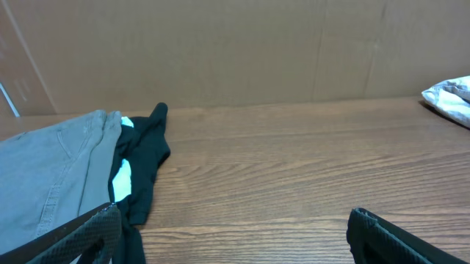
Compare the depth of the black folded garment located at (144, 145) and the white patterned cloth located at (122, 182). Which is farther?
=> Looks like the black folded garment.
